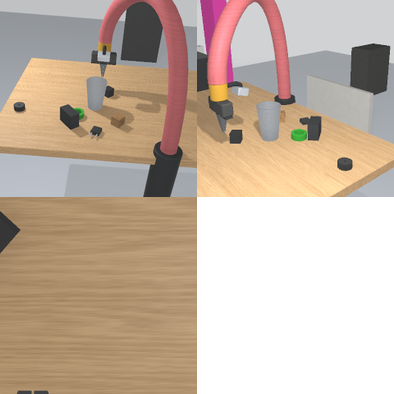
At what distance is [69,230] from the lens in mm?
161

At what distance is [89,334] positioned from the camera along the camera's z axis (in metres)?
0.175

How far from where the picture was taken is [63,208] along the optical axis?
15.8 centimetres

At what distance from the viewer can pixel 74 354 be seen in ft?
0.577

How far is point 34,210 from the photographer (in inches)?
6.15
